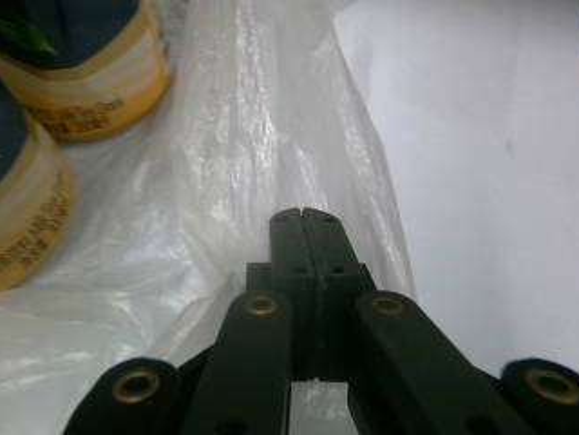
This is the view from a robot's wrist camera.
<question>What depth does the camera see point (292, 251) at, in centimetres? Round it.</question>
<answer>Roughly 9 centimetres from the viewpoint.</answer>
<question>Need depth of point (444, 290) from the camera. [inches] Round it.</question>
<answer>5 inches or so.</answer>
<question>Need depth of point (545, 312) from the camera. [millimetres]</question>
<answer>Depth: 116 millimetres.</answer>
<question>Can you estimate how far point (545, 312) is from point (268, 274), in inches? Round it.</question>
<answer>I'd say 3 inches.</answer>
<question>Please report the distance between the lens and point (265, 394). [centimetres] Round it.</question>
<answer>5 centimetres from the camera.</answer>
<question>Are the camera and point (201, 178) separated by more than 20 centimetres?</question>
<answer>no</answer>
